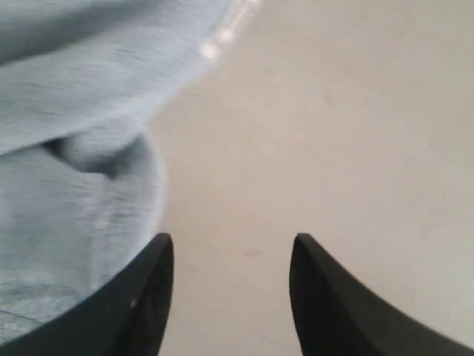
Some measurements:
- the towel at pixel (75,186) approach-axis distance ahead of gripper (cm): 5.7
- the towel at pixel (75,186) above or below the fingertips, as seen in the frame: above
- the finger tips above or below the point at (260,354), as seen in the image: above
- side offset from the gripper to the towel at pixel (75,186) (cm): left by 7.4
